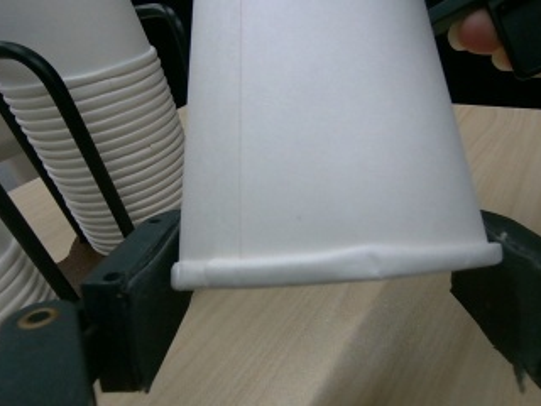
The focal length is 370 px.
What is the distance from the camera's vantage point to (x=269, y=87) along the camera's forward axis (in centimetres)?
7.0

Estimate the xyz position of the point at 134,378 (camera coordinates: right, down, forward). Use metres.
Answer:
(-0.026, 0.034, 0.073)

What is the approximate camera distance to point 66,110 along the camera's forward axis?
0.151 meters

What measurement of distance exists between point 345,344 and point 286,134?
118 millimetres

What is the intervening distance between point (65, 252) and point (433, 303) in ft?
0.750

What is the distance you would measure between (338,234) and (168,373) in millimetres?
131

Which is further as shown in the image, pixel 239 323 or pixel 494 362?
pixel 239 323

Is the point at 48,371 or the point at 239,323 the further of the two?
the point at 239,323

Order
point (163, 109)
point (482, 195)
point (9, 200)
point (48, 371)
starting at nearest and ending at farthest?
1. point (48, 371)
2. point (9, 200)
3. point (163, 109)
4. point (482, 195)

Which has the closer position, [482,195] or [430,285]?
[430,285]

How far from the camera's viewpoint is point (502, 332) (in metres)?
0.079

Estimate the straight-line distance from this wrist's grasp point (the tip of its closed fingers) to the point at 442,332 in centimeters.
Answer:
8.3

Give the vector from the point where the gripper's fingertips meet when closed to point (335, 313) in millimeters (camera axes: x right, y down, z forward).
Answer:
(13, 44, 57)

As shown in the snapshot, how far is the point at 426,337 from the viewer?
15.0 centimetres

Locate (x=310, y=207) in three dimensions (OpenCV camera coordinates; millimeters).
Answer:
(7, 1, 65)

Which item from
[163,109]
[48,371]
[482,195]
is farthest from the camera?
[482,195]

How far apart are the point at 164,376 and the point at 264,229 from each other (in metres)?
0.125

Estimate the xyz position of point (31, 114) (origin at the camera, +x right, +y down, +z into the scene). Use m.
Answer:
(-0.107, -0.040, 0.171)

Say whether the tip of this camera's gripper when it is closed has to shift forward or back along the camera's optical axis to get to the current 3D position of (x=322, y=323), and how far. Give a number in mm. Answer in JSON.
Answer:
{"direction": "forward", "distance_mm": 54}

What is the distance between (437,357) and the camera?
142 mm

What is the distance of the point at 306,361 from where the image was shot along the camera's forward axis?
6.01 inches

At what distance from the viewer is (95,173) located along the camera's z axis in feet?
0.549

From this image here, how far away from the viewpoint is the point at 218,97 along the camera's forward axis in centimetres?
7.4

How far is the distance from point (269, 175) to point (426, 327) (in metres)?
0.125

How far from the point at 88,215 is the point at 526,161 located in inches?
11.02

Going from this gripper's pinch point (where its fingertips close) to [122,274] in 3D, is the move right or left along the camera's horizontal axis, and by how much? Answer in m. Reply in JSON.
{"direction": "left", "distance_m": 0.045}

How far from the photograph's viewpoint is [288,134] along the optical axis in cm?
6.8
